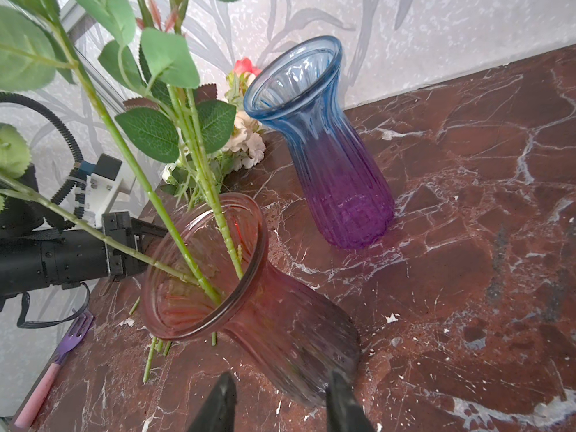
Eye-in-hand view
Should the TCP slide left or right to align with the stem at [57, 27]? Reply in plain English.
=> Left!
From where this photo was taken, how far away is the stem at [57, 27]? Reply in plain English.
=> Around 5.2 inches.
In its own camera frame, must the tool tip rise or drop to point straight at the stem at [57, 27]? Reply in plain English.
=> Up, in the image.
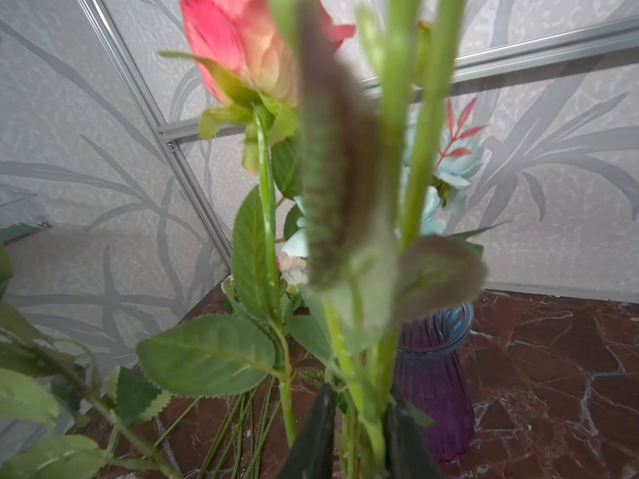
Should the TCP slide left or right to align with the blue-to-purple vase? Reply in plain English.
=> Right!
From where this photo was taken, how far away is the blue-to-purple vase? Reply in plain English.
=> Around 11.0 inches.
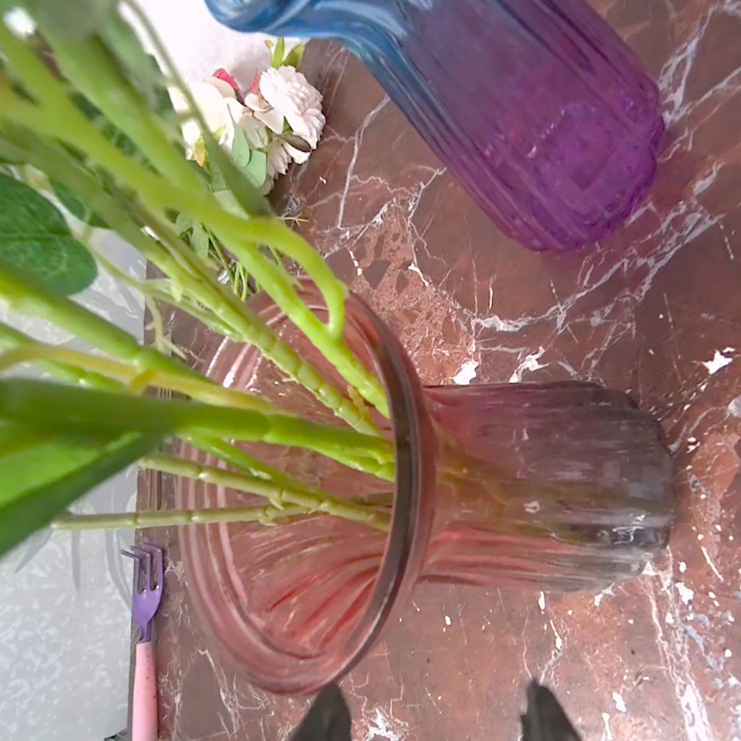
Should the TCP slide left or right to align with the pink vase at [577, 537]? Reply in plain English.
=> Right!
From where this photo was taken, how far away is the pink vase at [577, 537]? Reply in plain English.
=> Around 8.2 inches.
